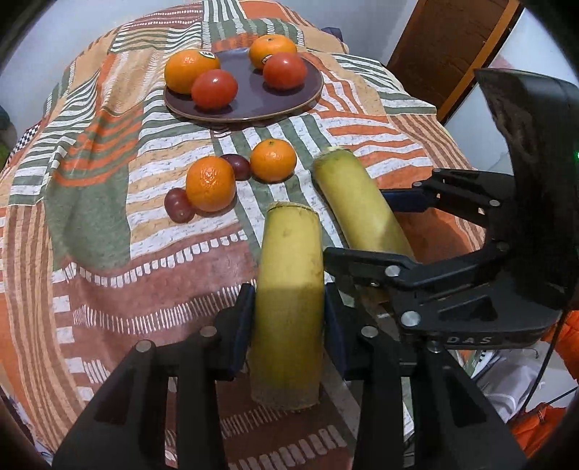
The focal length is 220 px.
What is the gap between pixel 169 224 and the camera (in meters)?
0.139

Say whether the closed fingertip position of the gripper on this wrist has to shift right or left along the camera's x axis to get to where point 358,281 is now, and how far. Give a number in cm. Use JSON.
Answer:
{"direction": "right", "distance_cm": 3.6}

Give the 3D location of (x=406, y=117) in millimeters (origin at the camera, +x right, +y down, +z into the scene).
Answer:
(167, -166, 256)

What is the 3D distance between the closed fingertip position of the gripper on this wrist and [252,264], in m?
0.028

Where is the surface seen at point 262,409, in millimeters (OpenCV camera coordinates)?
(-16, 98, 94)

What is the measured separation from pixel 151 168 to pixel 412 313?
0.207 metres

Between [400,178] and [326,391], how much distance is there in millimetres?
177

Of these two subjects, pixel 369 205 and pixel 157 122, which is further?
pixel 157 122

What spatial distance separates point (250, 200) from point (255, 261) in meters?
0.047

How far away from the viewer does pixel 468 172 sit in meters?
0.124

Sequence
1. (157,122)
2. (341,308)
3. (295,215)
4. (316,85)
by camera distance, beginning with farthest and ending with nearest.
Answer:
(316,85)
(157,122)
(295,215)
(341,308)

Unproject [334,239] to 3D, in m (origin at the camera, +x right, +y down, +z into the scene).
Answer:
(0.030, 0.004, 0.150)

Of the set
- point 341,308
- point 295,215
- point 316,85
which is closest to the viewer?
point 341,308

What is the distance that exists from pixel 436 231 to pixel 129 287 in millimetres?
243

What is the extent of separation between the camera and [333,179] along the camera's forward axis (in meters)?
0.146

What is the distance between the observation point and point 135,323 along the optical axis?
10.5 centimetres

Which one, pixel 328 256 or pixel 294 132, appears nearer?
pixel 328 256

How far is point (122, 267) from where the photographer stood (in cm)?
12.1

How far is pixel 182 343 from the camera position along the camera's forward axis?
6.8 cm

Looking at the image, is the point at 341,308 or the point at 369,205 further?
the point at 369,205

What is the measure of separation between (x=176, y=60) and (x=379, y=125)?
0.246 meters

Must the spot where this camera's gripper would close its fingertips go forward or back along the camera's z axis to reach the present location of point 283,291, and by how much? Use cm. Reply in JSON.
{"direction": "back", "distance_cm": 3.1}

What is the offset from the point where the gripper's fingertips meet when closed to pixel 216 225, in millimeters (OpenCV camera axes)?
(-49, -40, 12)

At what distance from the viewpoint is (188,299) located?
0.393 ft

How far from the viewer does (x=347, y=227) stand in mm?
138

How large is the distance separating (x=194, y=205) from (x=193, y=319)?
0.071 metres

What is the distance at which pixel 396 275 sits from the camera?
0.299 feet
